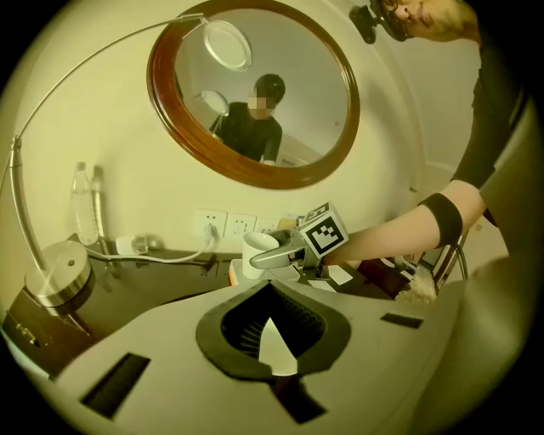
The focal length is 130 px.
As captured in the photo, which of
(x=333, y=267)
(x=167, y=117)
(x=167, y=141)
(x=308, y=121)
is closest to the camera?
(x=167, y=117)

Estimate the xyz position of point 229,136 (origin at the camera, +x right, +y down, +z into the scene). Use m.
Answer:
(-0.103, -0.207, 0.297)

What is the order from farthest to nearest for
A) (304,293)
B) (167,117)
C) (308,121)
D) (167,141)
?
(308,121) > (167,141) > (167,117) > (304,293)

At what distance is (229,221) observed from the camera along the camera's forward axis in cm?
38.9

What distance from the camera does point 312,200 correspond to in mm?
510

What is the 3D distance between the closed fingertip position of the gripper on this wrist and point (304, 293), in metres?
0.033

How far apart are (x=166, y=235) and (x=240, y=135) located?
1.187 ft

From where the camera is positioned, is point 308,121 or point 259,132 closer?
point 259,132

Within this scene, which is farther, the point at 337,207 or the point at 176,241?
the point at 337,207

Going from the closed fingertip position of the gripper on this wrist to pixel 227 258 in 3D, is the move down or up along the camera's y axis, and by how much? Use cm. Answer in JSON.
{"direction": "down", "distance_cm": 8.9}

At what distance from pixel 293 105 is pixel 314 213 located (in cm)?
36.3

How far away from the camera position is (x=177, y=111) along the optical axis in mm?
212

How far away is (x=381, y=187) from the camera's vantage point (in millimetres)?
768

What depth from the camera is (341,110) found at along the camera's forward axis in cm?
41.0

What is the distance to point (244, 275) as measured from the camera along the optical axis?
0.293 m

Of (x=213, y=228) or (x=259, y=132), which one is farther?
(x=213, y=228)

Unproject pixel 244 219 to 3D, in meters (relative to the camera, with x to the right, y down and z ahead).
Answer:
(-0.080, 0.014, 0.406)

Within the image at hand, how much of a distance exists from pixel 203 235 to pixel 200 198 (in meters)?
0.116

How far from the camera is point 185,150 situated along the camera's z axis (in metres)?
0.257

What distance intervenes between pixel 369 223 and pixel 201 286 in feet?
3.690

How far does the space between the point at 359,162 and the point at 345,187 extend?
0.563ft

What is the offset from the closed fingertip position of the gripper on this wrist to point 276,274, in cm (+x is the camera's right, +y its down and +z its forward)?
(1.2, 11.0, 22.1)

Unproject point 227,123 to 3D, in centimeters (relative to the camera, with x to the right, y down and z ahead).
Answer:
(-10.9, -24.0, 28.4)

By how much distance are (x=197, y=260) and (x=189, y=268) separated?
0.042 m

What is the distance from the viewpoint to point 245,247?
0.266 m

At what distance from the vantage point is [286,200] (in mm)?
458

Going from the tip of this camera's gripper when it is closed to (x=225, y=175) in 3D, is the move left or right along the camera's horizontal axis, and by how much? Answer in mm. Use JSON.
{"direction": "left", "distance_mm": 123}
